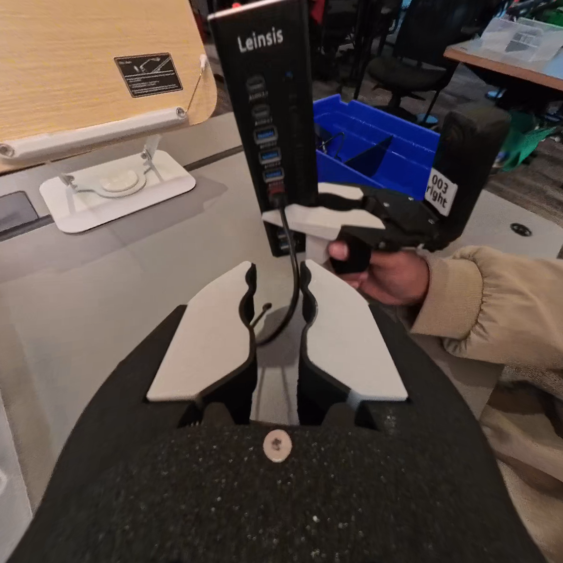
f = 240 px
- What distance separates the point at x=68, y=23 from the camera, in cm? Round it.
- ~25cm
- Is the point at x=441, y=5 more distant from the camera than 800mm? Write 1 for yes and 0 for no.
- 1
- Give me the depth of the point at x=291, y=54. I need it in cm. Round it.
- ~13cm
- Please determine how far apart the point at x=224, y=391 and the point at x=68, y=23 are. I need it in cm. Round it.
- ~42cm
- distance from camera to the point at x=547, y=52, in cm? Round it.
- ~111cm
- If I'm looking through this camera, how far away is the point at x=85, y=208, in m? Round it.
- ~0.38m
